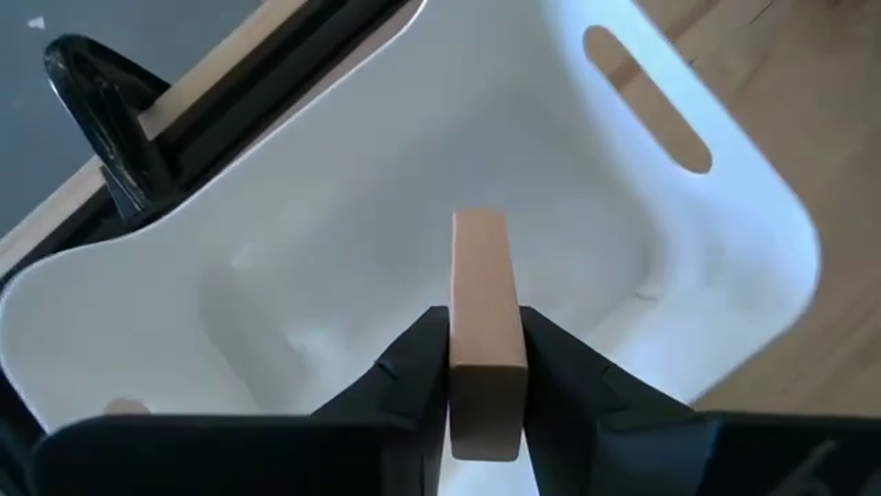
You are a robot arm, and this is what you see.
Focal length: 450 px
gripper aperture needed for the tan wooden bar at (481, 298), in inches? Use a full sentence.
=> The estimated width of the tan wooden bar at (481, 298) is 0.6 in.
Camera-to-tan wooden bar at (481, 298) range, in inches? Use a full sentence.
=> From the lens, the tan wooden bar at (481, 298) is about 3.8 in away.
